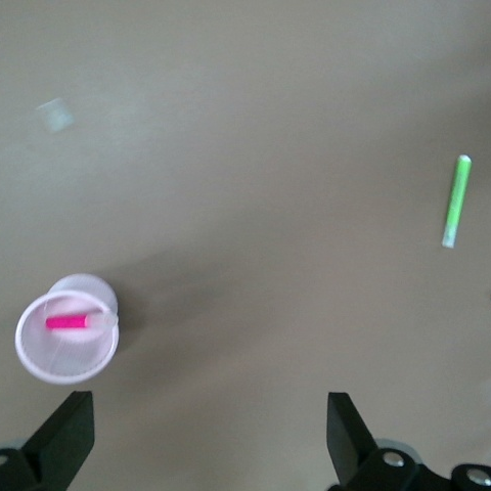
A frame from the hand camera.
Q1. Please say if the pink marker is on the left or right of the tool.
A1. left

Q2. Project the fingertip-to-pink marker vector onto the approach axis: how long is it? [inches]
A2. 11.1 in

